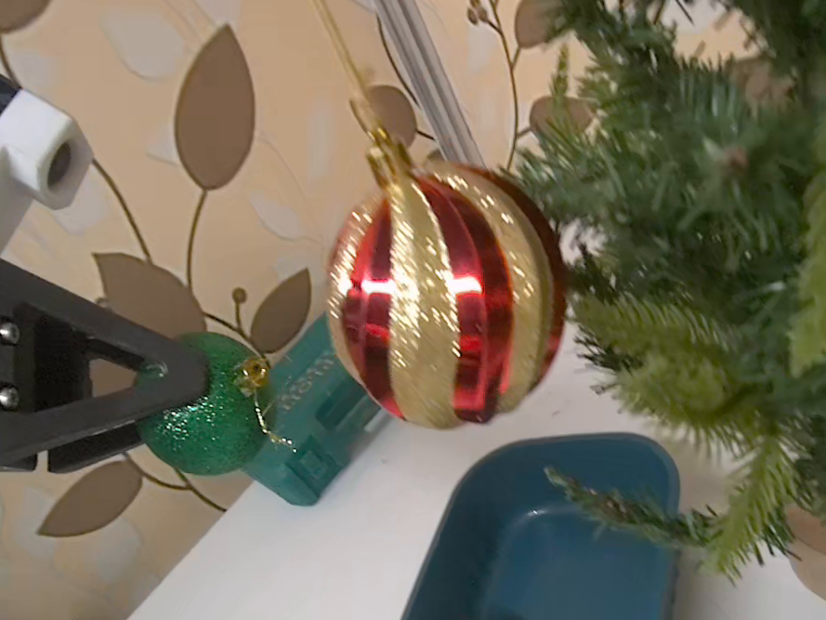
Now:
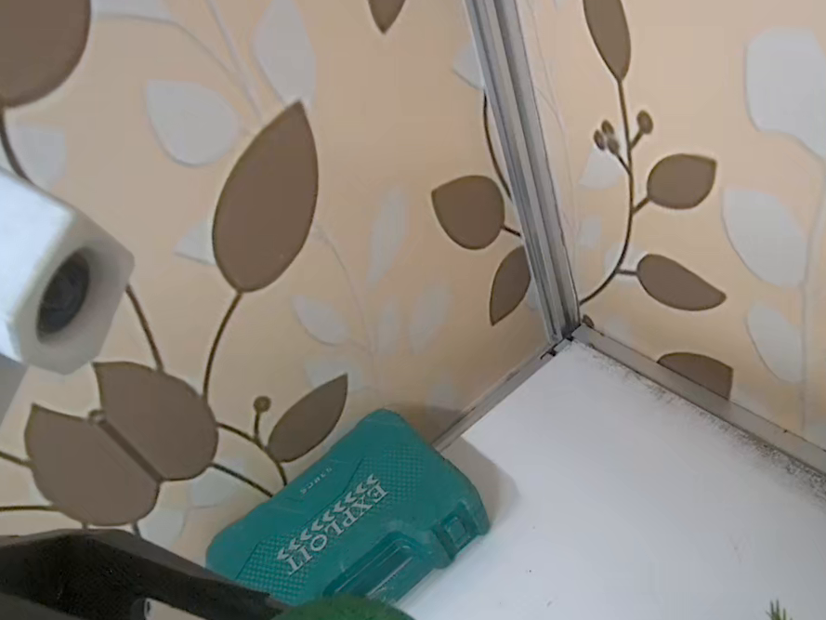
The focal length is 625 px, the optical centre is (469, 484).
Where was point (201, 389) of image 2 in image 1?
[185, 280]
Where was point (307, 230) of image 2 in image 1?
[251, 134]
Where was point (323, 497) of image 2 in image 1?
[296, 369]
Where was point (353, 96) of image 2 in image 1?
[270, 19]
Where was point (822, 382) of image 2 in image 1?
hidden
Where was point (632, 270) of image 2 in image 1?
[527, 128]
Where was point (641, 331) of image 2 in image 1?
hidden
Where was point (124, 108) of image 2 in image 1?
[91, 32]
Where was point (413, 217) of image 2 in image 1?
[339, 122]
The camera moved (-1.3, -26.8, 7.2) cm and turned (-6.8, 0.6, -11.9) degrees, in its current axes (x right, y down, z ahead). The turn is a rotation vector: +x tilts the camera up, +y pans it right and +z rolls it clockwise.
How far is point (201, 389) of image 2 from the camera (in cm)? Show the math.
In image 1: (185, 280)
Lens distortion: small, but non-square pixels can throw off triangulation
Depth by eye ≈ 57.8 cm
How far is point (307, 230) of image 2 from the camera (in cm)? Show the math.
In image 1: (251, 134)
Lens distortion: small, but non-square pixels can throw off triangulation
Depth by eye ≈ 56.6 cm
